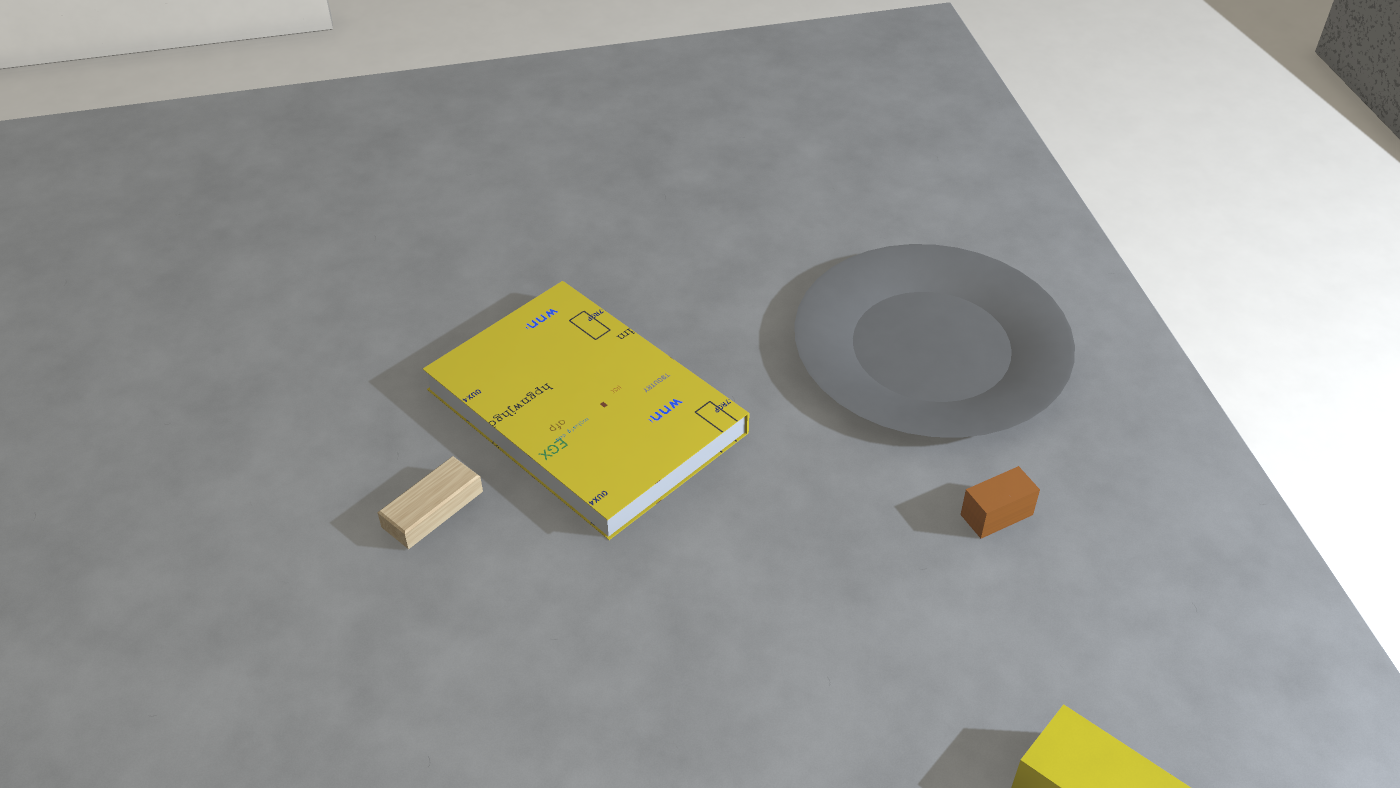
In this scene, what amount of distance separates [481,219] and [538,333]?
0.567ft

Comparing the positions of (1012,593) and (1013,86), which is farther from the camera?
(1013,86)

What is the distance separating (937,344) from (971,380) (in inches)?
1.69

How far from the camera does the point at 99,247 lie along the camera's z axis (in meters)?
1.125

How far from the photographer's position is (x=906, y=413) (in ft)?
3.220

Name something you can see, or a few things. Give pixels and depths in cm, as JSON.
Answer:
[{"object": "book", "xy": [587, 406], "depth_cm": 97.2}, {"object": "block", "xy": [430, 502], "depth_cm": 91.6}]

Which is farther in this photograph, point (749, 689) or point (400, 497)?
point (400, 497)

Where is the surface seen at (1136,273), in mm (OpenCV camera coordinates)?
(677, -187, 2148)

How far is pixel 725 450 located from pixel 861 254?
223 mm

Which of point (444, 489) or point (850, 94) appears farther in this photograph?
point (850, 94)

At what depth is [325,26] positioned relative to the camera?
2621 millimetres

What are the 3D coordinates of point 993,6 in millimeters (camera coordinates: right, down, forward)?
(570, -753, 2689)

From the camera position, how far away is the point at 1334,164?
234.0 cm

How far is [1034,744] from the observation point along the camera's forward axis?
778 mm

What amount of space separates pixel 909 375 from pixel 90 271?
2.138 feet

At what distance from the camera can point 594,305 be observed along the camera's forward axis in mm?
1044

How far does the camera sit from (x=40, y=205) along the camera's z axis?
116.3 centimetres

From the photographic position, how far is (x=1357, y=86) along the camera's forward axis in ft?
8.100
